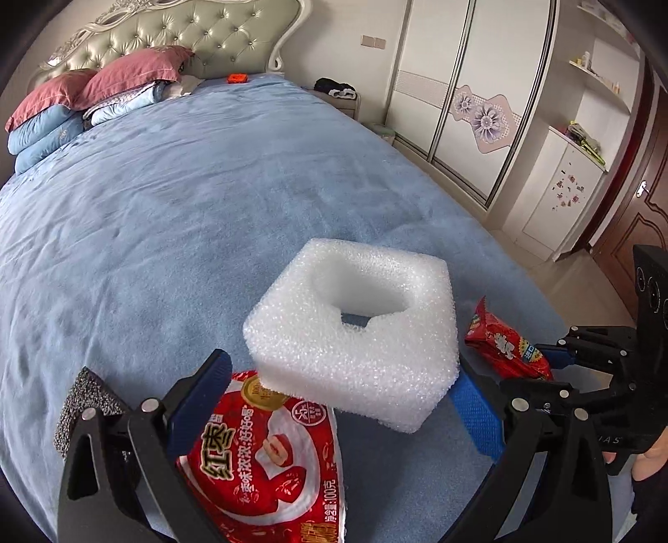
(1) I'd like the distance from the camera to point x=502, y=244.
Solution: about 122.6cm
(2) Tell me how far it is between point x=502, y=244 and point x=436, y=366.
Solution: about 147.8cm
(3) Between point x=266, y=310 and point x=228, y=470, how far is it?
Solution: about 7.2cm
